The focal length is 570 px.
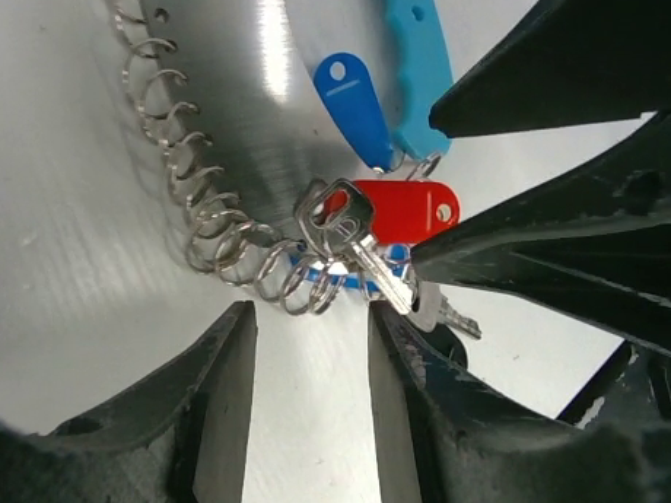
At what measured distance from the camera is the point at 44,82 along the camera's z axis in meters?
0.150

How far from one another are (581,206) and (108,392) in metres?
0.130

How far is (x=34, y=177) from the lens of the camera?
0.484 feet

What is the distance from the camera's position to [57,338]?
5.90 inches

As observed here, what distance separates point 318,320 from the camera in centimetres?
20.3

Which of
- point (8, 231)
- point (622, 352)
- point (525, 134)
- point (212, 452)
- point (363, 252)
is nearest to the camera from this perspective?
point (212, 452)

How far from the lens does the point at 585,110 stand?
172mm

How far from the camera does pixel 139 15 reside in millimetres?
167

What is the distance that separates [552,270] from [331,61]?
107mm

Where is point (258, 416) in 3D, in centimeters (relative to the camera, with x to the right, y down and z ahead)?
(-2.5, 5.4, 18.7)

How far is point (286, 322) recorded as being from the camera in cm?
19.4

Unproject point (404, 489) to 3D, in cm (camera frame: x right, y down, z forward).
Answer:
(1.0, 3.5, 8.6)

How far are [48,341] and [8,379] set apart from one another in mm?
13

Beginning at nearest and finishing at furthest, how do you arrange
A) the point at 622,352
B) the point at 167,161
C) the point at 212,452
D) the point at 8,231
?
the point at 212,452 → the point at 8,231 → the point at 167,161 → the point at 622,352

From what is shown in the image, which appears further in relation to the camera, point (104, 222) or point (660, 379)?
point (660, 379)

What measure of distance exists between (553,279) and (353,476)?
0.352 ft

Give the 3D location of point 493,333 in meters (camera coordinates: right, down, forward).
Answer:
(0.072, 0.037, 0.264)

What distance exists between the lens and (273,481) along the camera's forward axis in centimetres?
18.9

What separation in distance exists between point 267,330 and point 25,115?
9.6cm

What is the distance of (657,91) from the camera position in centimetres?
16.0

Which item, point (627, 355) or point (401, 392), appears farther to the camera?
point (627, 355)

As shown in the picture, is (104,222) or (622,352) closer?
(104,222)

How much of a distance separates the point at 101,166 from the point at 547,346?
0.751 feet
